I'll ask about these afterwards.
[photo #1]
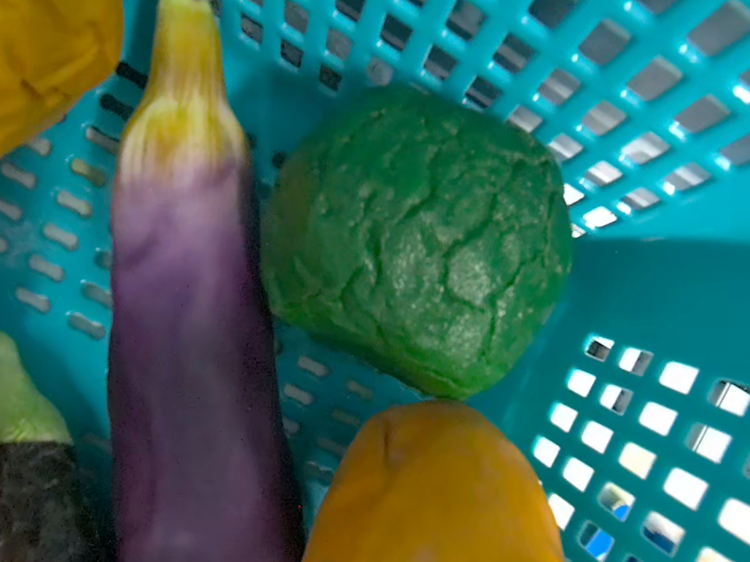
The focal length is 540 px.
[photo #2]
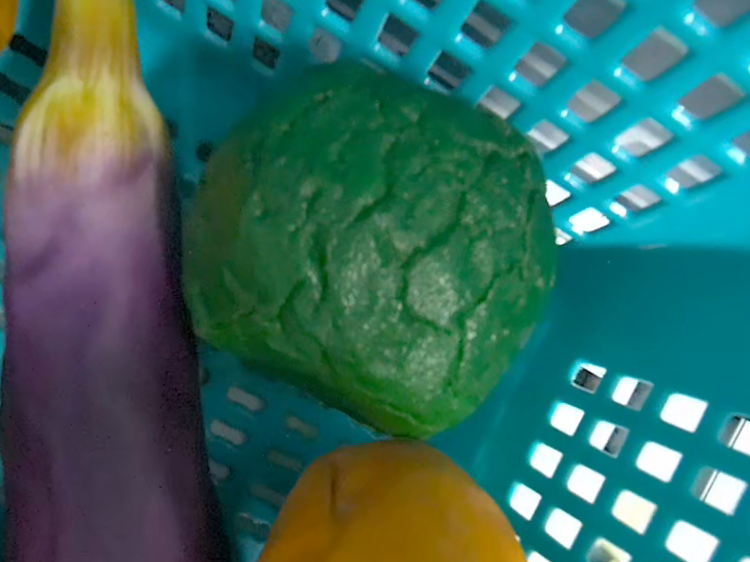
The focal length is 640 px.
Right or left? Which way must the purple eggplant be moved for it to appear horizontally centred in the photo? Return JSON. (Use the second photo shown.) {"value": "right"}
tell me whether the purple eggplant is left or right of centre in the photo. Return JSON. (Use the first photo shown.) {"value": "left"}
